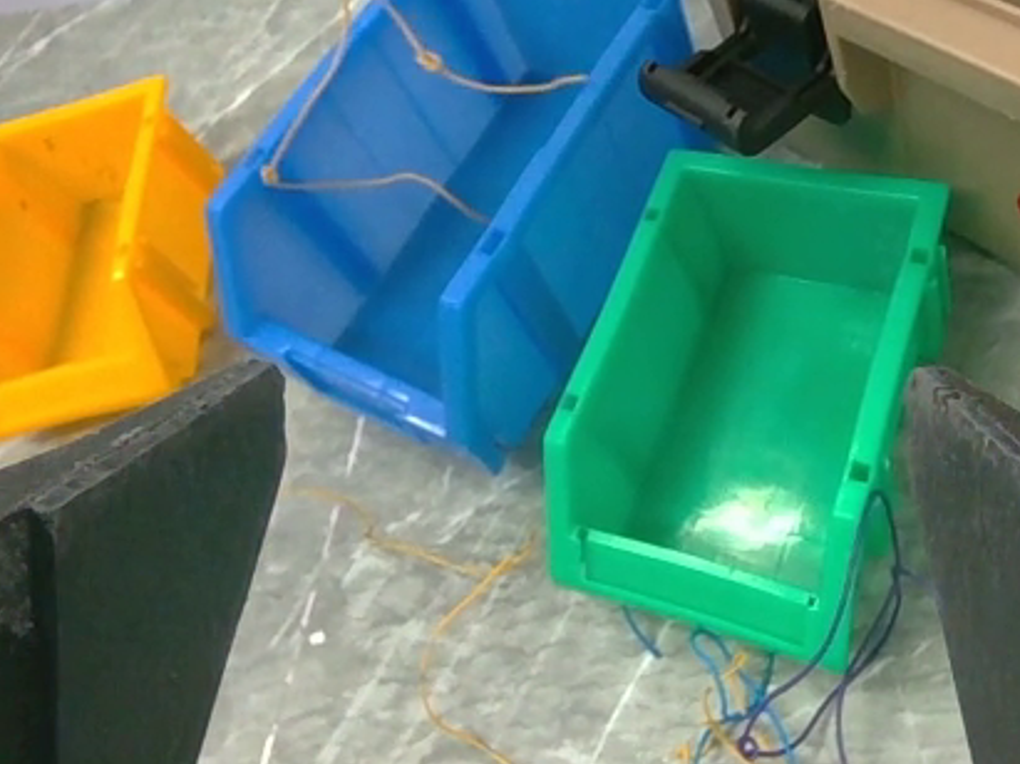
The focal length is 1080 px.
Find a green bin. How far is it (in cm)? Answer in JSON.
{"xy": [775, 308], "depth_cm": 49.8}
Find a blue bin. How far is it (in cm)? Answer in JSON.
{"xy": [373, 269], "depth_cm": 56.7}
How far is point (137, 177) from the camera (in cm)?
56.1
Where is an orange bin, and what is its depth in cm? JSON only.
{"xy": [65, 326], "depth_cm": 62.2}
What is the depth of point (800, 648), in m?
0.381
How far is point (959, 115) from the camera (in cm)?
39.9
